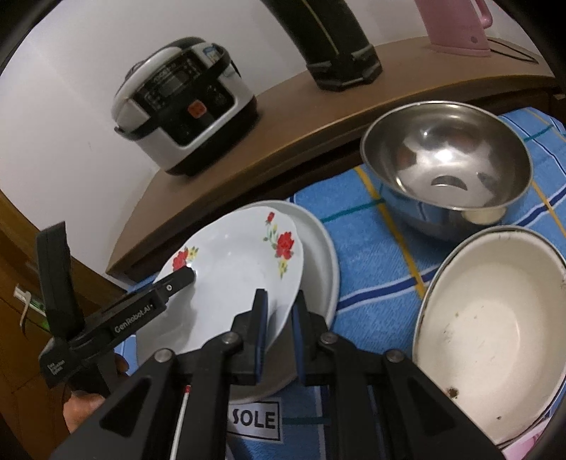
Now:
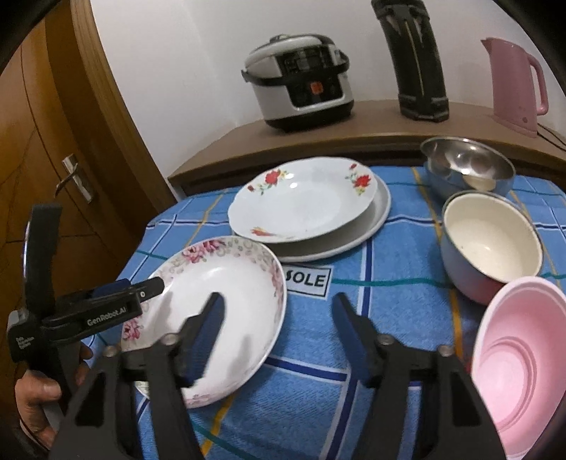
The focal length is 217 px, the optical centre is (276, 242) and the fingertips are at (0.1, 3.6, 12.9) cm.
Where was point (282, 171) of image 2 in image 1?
[189, 249]
